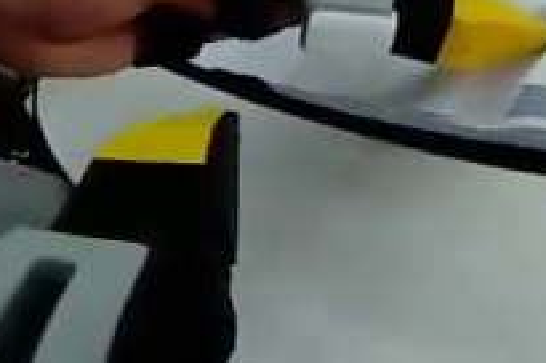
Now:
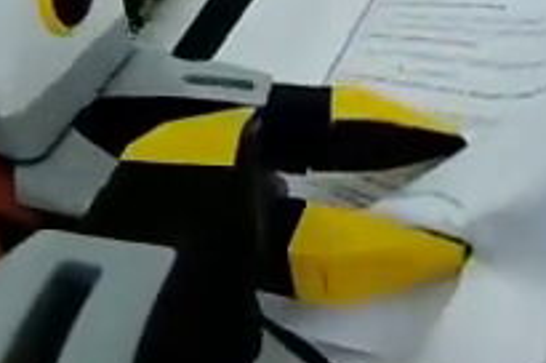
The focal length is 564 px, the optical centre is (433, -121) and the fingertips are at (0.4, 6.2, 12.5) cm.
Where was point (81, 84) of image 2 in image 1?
out of view
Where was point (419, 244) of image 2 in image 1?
[522, 21]
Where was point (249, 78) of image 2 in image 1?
out of view
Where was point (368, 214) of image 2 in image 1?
out of view
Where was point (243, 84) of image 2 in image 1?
out of view
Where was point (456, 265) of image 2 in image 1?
out of view
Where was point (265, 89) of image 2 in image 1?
out of view
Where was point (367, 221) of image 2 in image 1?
out of view
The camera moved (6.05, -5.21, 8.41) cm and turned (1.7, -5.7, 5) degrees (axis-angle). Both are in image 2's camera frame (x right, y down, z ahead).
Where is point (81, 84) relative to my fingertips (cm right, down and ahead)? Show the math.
In image 1: out of view, so can't triangulate
Estimated depth ≈ 14.6 cm
Right of the camera ≈ -11.3 cm
Down from the camera ≈ 6.5 cm
Offset = (right, down, depth) - fingertips = (-11.3, 6.5, 14.6) - (0.4, 6.2, 12.5) = (-11.7, 0.3, 2.1) cm
If I closed now, would that point be between the fingertips? no
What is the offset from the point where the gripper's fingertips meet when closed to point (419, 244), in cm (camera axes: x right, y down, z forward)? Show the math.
In image 1: (522, 21)
Lens distortion: too large to triangulate
Estimated depth ≈ 13.1 cm
Right of the camera ≈ -0.4 cm
Down from the camera ≈ 10.0 cm
Offset = (right, down, depth) - fingertips = (-0.4, 10.0, 13.1) - (0.4, 6.2, 12.5) = (-0.8, 3.8, 0.6) cm
If I closed now, would that point be between the fingertips? no
